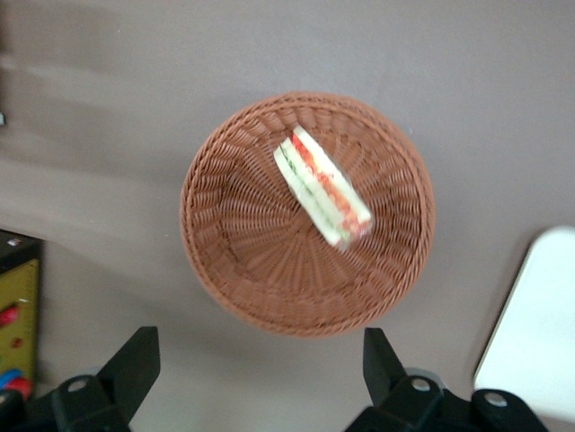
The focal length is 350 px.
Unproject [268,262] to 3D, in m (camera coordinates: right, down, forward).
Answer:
(-0.029, 0.055, 0.462)

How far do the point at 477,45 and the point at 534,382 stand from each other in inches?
18.35

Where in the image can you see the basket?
(307, 213)

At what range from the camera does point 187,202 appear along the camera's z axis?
0.40m

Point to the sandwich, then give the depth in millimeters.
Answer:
(322, 188), 346 millimeters

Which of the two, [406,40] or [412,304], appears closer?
[406,40]

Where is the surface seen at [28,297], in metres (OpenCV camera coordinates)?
(-0.361, 0.106, 0.477)

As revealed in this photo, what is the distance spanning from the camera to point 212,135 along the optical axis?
0.38m

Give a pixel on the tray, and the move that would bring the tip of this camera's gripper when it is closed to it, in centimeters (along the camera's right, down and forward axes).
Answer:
[538,325], offset (35.5, 9.2, 31.4)

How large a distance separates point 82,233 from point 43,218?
0.06m

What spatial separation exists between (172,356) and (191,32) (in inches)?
17.59

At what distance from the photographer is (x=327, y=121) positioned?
0.39 metres

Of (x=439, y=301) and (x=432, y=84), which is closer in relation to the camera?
(x=432, y=84)

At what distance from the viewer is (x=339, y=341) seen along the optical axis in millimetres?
503

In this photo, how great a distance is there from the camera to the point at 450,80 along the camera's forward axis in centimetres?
40.4

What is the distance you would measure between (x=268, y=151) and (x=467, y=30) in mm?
263

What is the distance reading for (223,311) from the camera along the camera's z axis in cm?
50.0

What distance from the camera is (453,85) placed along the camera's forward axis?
15.95 inches

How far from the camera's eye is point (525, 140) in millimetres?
417

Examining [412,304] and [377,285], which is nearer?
[377,285]
